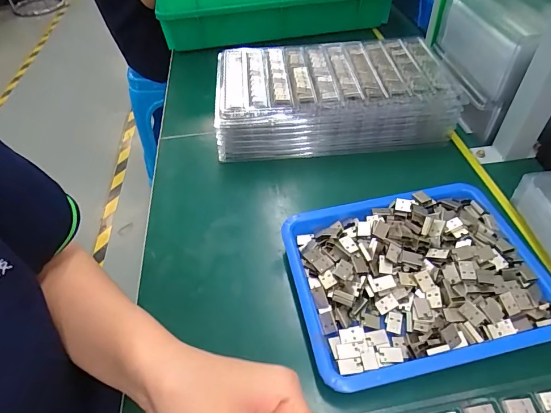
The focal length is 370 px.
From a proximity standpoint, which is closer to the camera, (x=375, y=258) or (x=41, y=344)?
(x=41, y=344)

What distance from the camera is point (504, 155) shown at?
45.3 cm

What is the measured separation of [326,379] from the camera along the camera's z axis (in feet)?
0.89

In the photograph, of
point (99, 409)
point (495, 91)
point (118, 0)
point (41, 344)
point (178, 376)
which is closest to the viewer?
point (178, 376)

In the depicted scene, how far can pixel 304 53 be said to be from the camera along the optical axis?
52.3 cm

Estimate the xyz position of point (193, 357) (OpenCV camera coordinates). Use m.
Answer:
(-0.049, 0.090, 0.224)

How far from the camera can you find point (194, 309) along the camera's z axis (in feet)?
1.17

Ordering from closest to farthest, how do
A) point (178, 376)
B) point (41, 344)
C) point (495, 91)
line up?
point (178, 376) < point (41, 344) < point (495, 91)

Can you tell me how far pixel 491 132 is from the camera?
0.46 meters

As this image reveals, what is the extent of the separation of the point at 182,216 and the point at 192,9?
43.5 centimetres

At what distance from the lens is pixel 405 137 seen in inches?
18.36

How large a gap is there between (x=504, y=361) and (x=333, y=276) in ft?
0.47

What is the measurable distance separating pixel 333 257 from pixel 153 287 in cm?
17.7

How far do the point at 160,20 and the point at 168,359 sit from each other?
2.124 feet

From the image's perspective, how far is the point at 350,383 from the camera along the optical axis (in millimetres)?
270

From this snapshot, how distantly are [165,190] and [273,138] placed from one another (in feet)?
0.50

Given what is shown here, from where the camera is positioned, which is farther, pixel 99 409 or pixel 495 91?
pixel 495 91

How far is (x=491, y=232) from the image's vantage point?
339 mm

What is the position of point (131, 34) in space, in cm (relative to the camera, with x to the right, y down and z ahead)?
(-42.8, -51.2, 112.3)

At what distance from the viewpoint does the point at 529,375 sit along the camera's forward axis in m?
0.28

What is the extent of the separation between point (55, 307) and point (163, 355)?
10.5 centimetres

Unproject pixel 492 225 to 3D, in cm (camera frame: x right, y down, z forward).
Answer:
(20.9, 1.8, 35.0)

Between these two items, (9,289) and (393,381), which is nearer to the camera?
(9,289)
